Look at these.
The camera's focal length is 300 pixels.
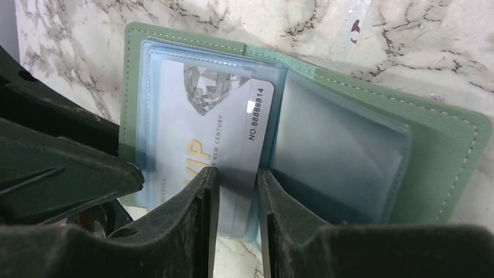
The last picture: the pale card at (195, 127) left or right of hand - Left.
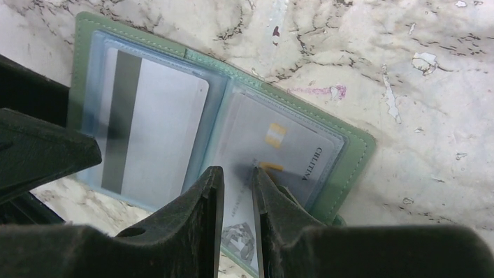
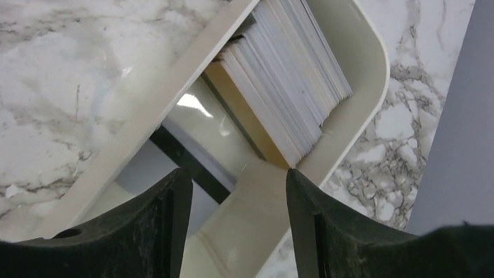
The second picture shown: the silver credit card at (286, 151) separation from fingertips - 0.026 meters.
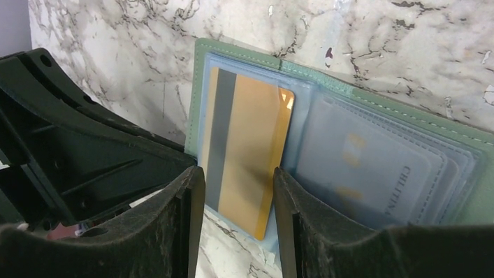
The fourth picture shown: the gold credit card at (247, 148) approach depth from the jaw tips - 0.018 meters.
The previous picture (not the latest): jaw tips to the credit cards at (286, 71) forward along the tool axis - 0.065 meters.
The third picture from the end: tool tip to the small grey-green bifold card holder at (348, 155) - 0.053 meters.
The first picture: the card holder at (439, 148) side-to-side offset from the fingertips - Right by 0.068 meters.
